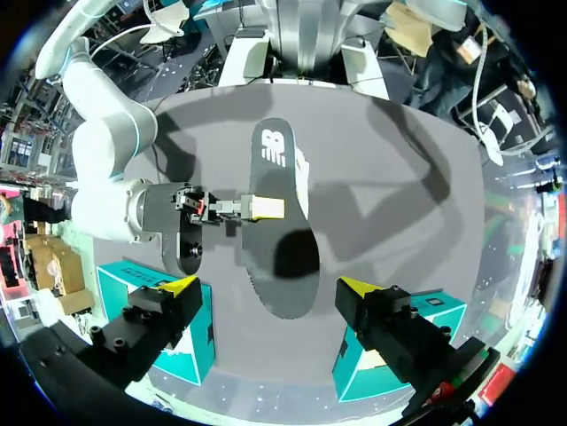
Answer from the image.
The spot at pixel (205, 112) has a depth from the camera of 0.492 meters.
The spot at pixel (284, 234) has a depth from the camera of 0.219 meters.
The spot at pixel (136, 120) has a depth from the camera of 0.230 meters.
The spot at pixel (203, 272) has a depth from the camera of 0.476 meters.
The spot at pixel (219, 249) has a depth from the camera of 0.475 meters.
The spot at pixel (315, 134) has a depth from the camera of 0.468 meters.
